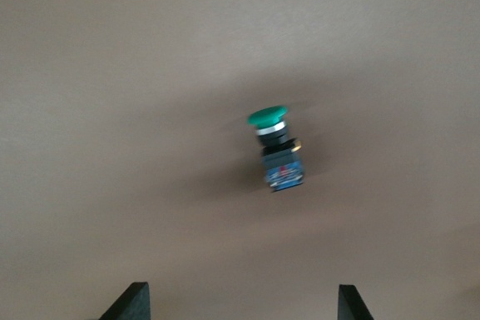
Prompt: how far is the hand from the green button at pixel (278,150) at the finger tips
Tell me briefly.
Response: It's 0.170 m.

